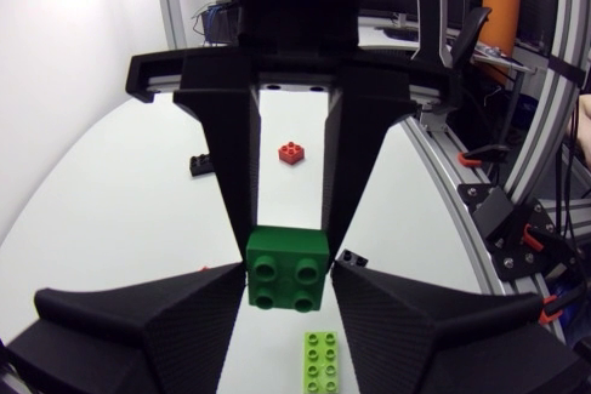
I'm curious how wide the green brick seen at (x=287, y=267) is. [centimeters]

3.1 cm

